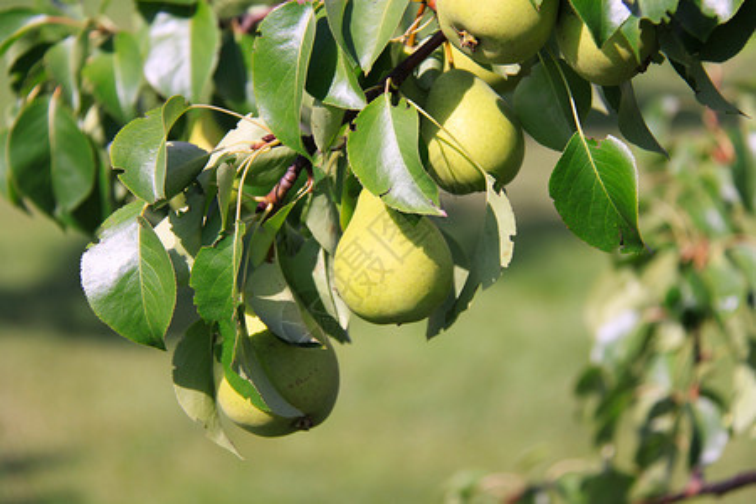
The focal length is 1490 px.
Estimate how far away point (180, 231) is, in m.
0.82
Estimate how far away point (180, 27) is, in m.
1.09
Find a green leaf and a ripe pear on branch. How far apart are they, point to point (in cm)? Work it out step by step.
Green leaf: pixel (474, 249), depth ~ 83.4 cm
Ripe pear on branch: pixel (392, 264), depth ~ 79.7 cm
Offset in the image plane ~ 4.7 cm
Depth offset = 83.4 - 79.7 = 3.7 cm
Total distance = sqrt(offset in the image plane**2 + depth offset**2) = sqrt(4.7**2 + 3.7**2) = 6.0 cm
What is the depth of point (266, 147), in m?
0.82
